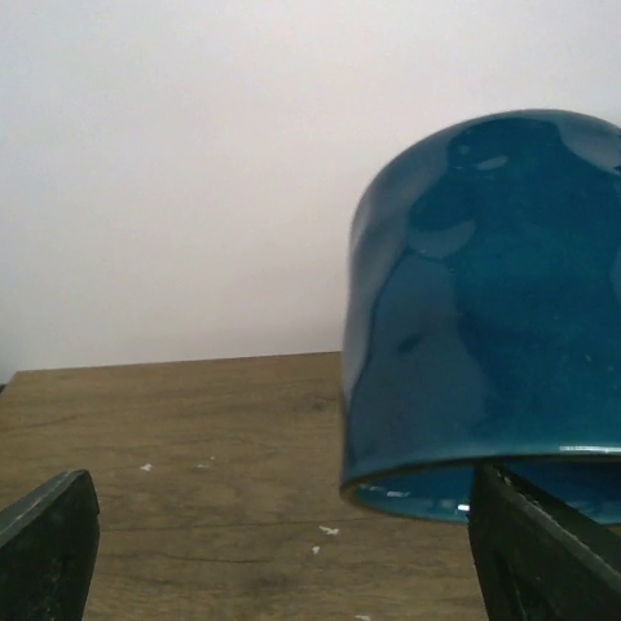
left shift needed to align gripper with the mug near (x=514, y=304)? No
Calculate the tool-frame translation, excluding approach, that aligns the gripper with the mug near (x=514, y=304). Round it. Right 4 cm, up 4 cm
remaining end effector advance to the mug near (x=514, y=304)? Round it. 1 cm
